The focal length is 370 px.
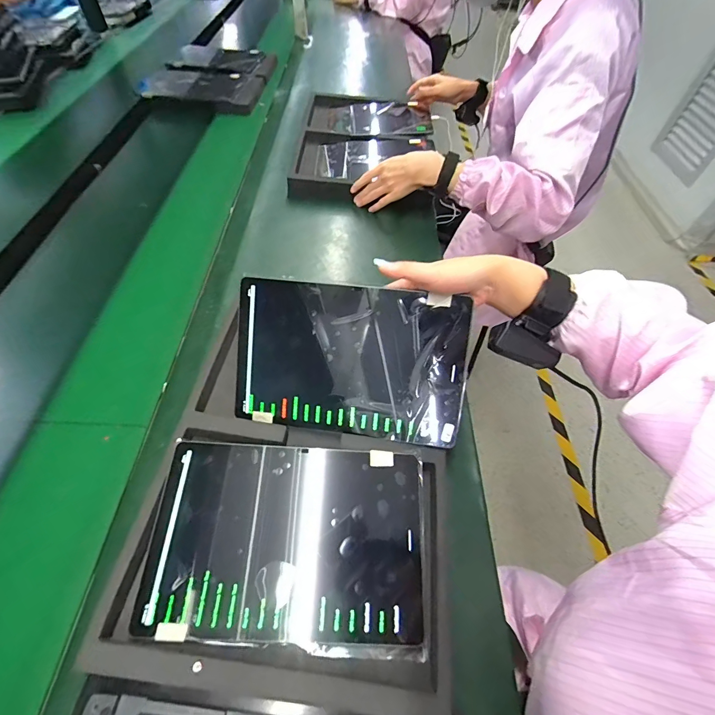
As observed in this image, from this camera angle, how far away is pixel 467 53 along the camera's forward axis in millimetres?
1701

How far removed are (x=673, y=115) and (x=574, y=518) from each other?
5.916ft

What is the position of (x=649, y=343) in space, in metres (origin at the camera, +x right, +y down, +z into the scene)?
(0.278, -0.013, 0.352)

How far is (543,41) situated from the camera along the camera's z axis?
592mm

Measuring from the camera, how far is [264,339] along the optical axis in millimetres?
413

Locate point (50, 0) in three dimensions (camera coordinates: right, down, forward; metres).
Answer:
(-1.227, -1.425, 1.477)

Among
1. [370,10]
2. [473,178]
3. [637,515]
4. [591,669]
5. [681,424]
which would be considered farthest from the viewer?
[370,10]

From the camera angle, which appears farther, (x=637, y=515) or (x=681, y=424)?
(x=637, y=515)

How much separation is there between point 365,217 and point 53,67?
1077mm

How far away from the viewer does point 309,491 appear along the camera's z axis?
0.373m

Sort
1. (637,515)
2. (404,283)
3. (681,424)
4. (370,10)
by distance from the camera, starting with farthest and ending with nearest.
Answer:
(370,10) > (637,515) > (404,283) > (681,424)

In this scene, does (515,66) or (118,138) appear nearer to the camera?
(515,66)

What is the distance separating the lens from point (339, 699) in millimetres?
294

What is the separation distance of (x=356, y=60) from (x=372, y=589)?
7.006ft

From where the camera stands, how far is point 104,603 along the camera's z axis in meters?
0.309

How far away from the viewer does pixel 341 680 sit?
0.302m

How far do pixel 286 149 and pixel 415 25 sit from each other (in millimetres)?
1203

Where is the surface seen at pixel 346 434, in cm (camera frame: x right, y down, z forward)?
(-1.2, 8.6, 41.5)

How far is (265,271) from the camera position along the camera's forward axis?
0.608 metres

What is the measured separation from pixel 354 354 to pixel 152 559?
10.68 inches

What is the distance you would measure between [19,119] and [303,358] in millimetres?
1142

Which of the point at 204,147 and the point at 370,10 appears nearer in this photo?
the point at 204,147

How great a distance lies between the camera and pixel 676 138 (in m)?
1.891
